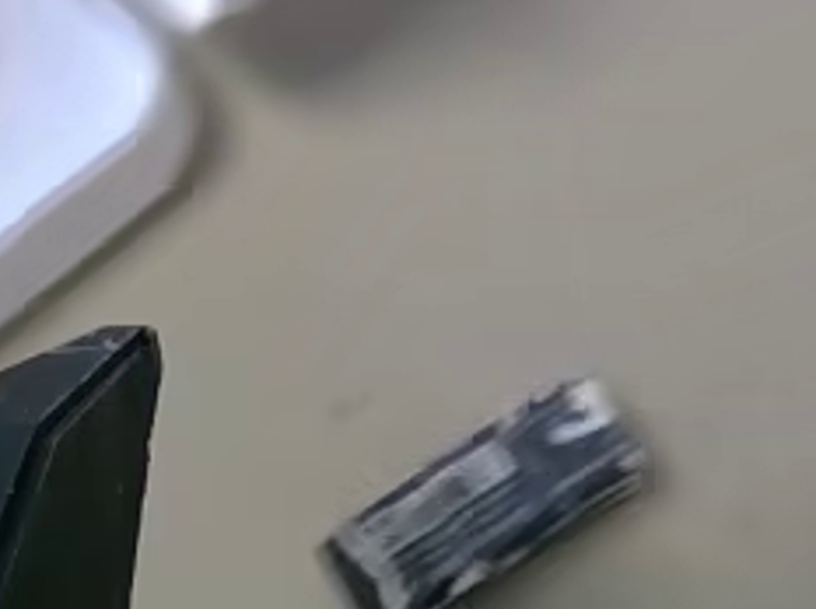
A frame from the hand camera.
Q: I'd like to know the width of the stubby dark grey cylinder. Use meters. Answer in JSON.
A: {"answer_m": 0.017}
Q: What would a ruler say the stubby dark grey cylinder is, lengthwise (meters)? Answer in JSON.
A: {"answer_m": 0.043}
